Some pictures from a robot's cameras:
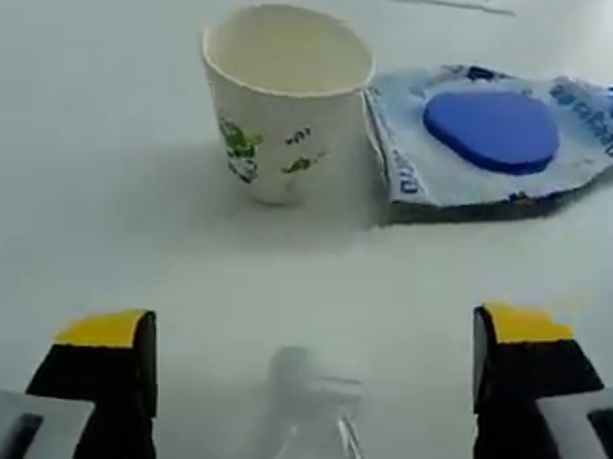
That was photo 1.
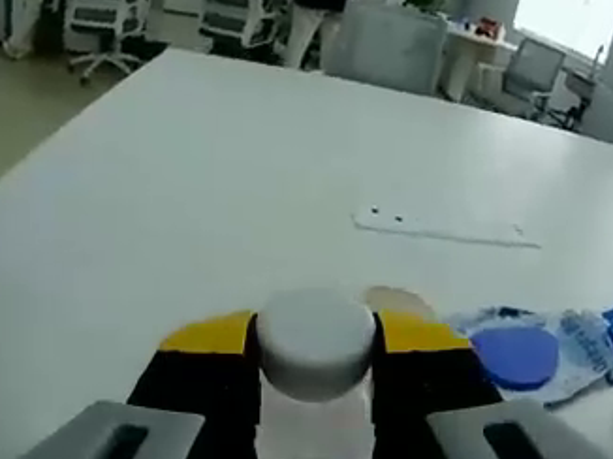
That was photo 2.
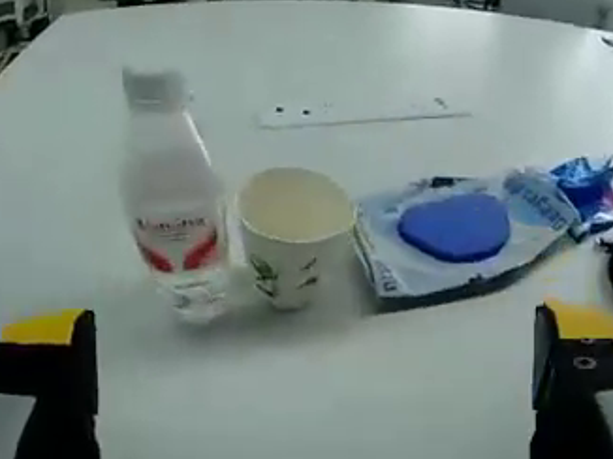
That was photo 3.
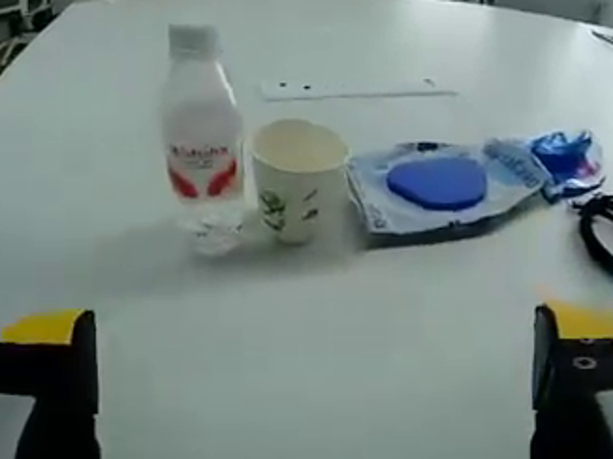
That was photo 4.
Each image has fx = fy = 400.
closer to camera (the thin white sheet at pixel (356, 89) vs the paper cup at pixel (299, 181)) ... The paper cup.
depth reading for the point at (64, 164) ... 36.5 cm.
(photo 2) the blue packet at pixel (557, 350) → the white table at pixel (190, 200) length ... 44.0 cm.
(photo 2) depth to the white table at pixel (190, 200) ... 45.9 cm.
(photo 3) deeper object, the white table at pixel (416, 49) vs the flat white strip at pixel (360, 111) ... The white table.
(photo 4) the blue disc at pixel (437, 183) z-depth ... 36.6 cm.
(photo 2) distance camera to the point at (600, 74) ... 234.2 cm.
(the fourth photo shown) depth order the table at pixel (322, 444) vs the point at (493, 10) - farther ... The point at (493, 10).
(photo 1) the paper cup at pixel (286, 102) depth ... 13.9 cm.
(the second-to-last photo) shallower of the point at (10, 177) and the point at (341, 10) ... The point at (10, 177).
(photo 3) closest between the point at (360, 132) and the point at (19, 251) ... The point at (19, 251).
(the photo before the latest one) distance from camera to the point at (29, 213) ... 31.2 cm.
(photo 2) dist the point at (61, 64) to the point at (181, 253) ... 323.1 cm.
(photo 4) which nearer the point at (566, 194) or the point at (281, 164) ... The point at (281, 164).
